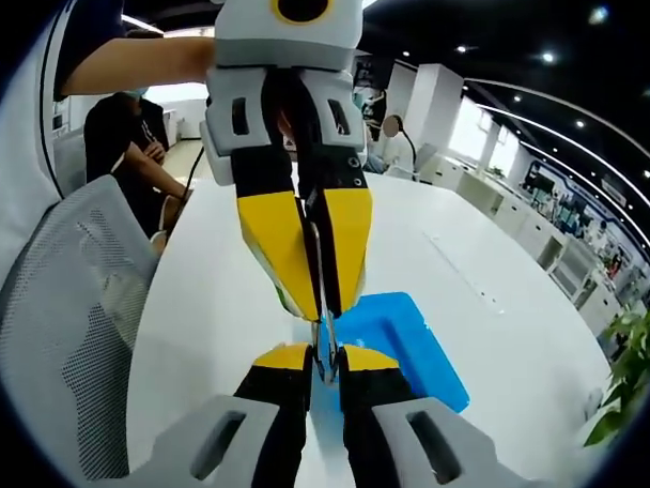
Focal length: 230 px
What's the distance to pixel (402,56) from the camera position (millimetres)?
3143 millimetres.
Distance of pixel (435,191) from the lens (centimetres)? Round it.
97 centimetres.
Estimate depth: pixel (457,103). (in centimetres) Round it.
325 centimetres.
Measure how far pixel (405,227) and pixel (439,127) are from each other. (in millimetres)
4208 millimetres.
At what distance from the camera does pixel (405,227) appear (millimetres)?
558 millimetres.
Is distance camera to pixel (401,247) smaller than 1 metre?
Yes.
